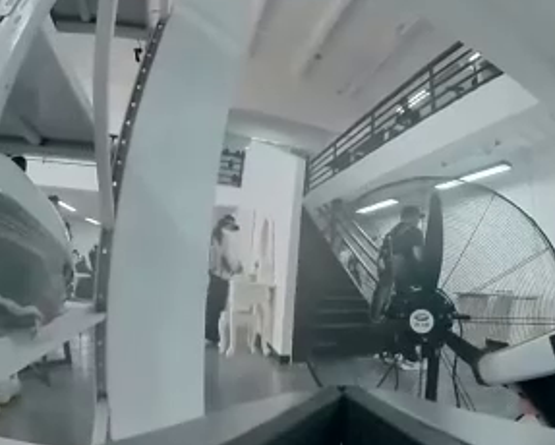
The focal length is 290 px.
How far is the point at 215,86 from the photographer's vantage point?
2.500ft

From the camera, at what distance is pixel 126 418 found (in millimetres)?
622

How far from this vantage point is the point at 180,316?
692 millimetres

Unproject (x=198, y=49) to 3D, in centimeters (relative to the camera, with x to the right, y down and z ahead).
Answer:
(-23.0, -47.3, 75.2)

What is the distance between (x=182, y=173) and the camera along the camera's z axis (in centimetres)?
72.3

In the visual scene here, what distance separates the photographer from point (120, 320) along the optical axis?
650 millimetres

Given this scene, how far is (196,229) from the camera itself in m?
0.72

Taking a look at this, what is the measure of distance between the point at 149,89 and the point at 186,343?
63.7 centimetres

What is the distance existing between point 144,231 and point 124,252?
0.07 m

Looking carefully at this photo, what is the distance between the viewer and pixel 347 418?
87 mm

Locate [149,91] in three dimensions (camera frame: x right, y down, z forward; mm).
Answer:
(-331, -330, 709)

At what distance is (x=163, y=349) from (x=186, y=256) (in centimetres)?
23.4

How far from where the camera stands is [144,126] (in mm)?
702

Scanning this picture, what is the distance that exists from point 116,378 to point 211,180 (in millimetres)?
539

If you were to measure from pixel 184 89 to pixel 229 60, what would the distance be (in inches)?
6.05

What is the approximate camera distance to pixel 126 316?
0.66 metres

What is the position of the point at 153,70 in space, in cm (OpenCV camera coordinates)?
(-33.1, -39.3, 71.6)
